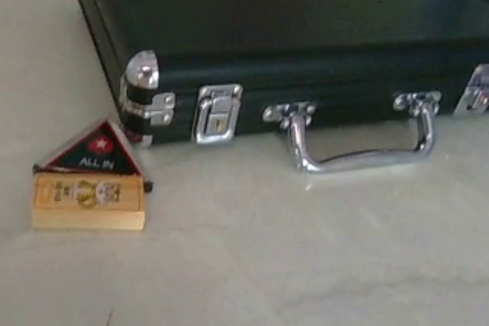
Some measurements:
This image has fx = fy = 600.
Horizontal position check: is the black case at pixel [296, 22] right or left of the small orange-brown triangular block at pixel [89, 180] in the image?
right

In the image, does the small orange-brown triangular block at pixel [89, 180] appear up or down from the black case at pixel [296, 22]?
down

